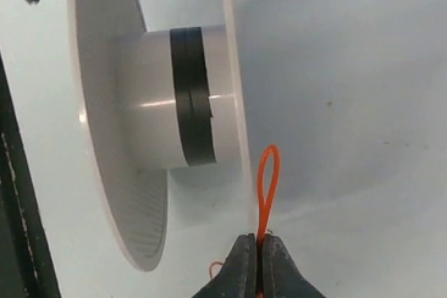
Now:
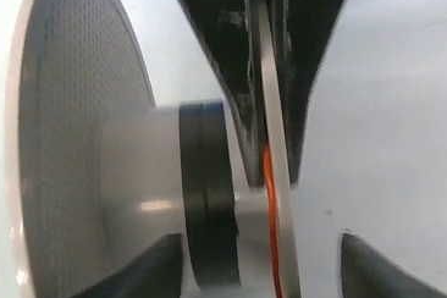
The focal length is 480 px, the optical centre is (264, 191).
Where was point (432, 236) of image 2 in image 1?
[419, 116]
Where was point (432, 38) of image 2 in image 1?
out of view
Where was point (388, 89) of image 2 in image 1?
out of view
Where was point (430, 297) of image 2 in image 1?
on the gripper
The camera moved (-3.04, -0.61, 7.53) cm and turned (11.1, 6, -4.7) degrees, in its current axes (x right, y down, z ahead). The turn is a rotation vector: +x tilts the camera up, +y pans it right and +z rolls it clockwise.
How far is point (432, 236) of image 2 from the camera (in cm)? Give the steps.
Same point in image 1: (419, 116)
Lens distortion: small
Corrected for the turn = (419, 116) rotated by (-11.1, -6, 4.7) degrees = (366, 221)
Disparity in x = 366 − 432 = -66 px
Pixels from centre = 366 − 264 = 102 px
Depth = (focal length × move right − pixels from centre × move ahead) ÷ disparity = (480 × (-3.04) − 102 × 7.53) ÷ (-66) = (-1459.2 − 768.06) ÷ (-66) = -2227.26 ÷ (-66) = 33.7 cm
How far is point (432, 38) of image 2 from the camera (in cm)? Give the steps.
Same point in image 1: out of view, so can't triangulate
Estimated depth ≈ 38.2 cm
